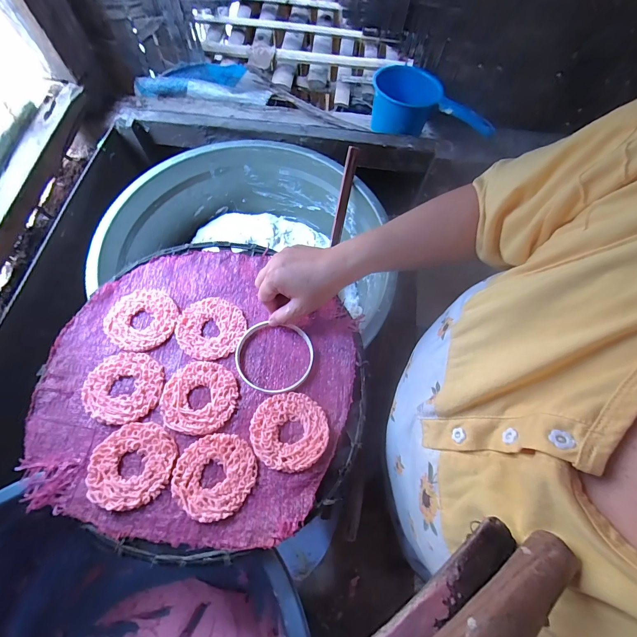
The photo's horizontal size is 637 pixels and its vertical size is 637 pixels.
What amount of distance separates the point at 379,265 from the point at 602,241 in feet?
0.610

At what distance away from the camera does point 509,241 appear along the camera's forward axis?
0.992 ft

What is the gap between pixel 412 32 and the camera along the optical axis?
53.7cm

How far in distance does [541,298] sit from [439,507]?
180mm

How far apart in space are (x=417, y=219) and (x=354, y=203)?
0.188 m

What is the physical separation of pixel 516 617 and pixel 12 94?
920mm

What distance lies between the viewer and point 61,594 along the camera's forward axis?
1.397 ft

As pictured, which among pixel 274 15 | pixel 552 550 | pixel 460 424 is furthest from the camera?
pixel 274 15

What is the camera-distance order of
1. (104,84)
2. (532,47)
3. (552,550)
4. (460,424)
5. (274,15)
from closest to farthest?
(552,550) → (460,424) → (532,47) → (104,84) → (274,15)

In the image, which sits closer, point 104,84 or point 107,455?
point 107,455

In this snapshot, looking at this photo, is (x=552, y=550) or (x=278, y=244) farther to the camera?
(x=278, y=244)

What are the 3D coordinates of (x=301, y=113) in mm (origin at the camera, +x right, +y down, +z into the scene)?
(-35, -416, 663)

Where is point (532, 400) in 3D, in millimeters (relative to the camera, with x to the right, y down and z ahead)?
(149, 57, 228)

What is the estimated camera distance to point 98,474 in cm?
32.4

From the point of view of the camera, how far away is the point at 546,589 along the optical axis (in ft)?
0.525

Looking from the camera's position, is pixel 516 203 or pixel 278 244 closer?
pixel 516 203

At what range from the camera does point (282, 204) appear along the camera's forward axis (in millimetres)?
622

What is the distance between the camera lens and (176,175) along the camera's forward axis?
1.728 ft

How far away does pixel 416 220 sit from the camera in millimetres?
358

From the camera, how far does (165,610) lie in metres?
0.430

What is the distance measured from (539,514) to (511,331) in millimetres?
119

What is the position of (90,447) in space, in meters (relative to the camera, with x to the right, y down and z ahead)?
(-0.236, 0.134, 0.340)

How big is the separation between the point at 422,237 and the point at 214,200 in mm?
403
